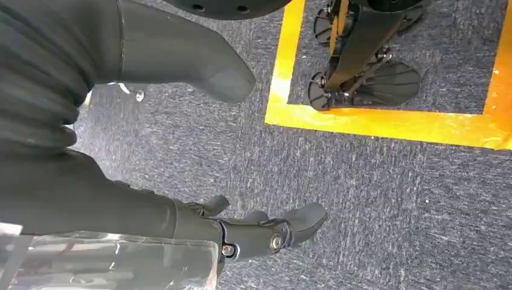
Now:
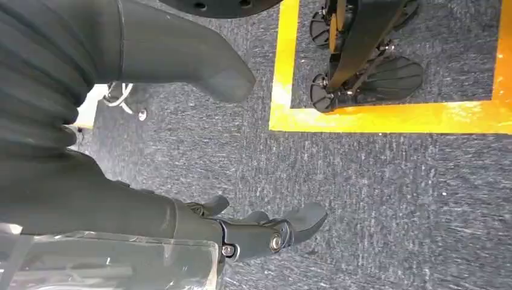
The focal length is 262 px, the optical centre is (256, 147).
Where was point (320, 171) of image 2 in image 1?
[311, 169]
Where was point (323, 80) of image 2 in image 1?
[321, 79]
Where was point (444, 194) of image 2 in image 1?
[427, 201]
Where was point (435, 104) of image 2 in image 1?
[428, 113]
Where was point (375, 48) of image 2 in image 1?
[374, 54]
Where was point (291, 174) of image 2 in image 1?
[282, 168]
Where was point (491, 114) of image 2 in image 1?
[480, 128]
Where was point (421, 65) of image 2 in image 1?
[419, 73]
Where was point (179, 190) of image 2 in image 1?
[171, 174]
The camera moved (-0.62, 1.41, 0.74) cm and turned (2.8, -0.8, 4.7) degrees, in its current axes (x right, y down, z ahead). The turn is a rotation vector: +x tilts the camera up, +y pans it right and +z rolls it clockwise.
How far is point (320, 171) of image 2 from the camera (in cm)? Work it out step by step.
Match in image 1: (311, 169)
Lens distortion: small
Corrected for the turn = (311, 169) rotated by (-2.8, 0.8, -4.7) degrees = (317, 177)
Parallax in y = 177 − 171 = 6 px, too small to triangulate
Depth by eye ≈ 65.2 cm
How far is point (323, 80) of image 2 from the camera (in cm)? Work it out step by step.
Match in image 1: (321, 79)
Lens distortion: small
Corrected for the turn = (321, 79) rotated by (-2.8, 0.8, -4.7) degrees = (319, 87)
Parallax in y = 87 − 80 = 7 px, too small to triangulate
Depth by eye ≈ 59.7 cm
